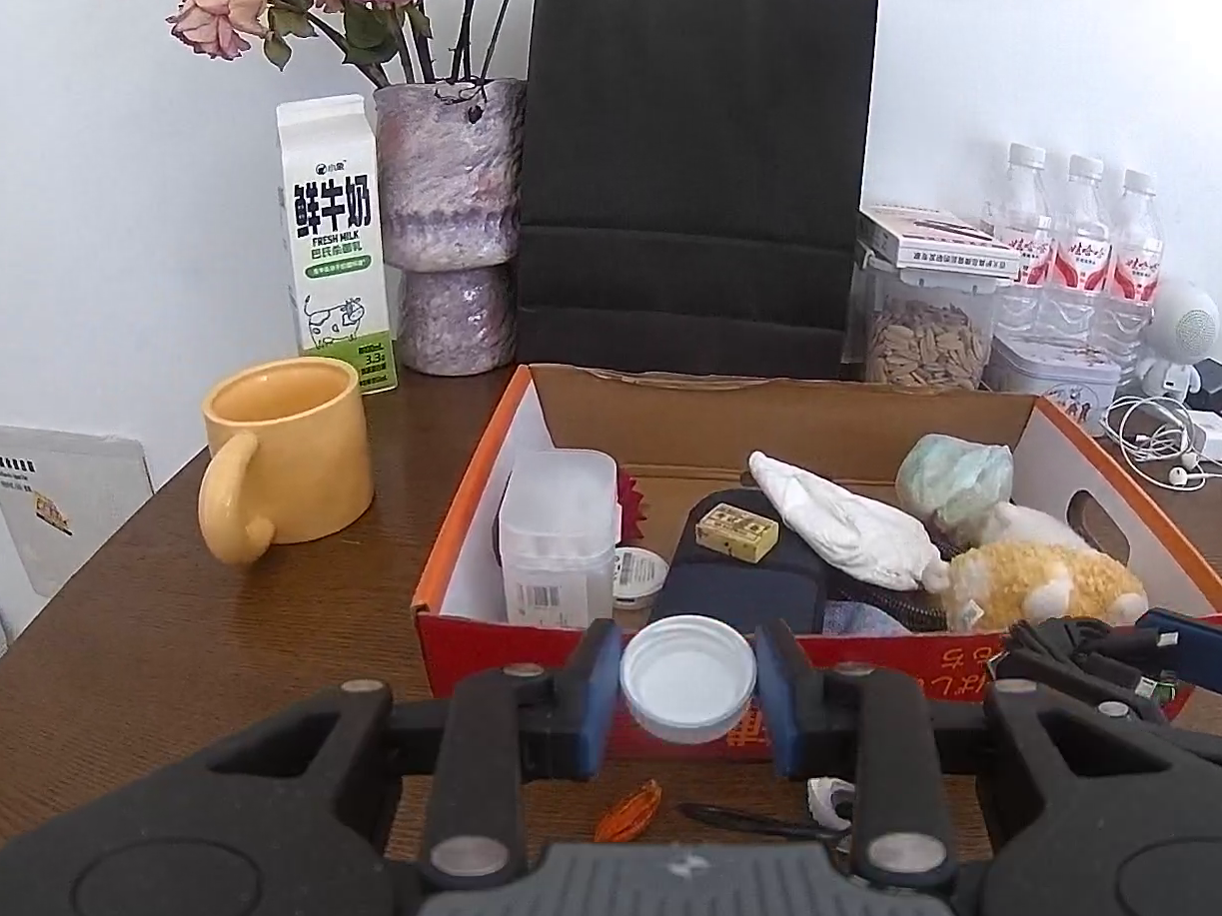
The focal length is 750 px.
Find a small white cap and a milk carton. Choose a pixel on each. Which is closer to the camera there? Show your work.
Small white cap: pixel (685, 668), depth ≈ 13.1 cm
Milk carton: pixel (325, 136), depth ≈ 46.0 cm
Comparison: 13.1 < 46.0
Closer to the camera: small white cap
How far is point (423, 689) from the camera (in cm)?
29.2
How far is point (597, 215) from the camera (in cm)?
53.5
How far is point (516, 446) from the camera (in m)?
0.377
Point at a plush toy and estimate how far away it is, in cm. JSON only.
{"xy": [1002, 582], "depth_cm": 27.8}
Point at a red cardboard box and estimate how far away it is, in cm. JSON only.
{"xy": [685, 434], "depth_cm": 45.2}
